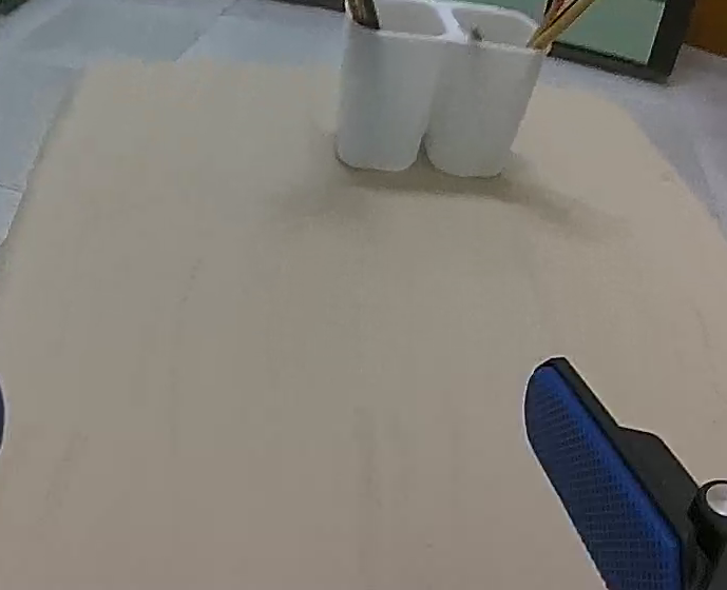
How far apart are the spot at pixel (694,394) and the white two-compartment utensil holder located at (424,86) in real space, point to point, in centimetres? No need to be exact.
29

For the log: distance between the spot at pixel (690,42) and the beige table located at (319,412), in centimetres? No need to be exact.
264

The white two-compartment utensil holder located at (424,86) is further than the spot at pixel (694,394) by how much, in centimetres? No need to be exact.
6

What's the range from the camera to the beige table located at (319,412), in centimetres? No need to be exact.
35

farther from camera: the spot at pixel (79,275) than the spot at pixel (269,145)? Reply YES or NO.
NO

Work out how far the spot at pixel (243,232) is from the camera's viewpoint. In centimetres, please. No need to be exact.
43

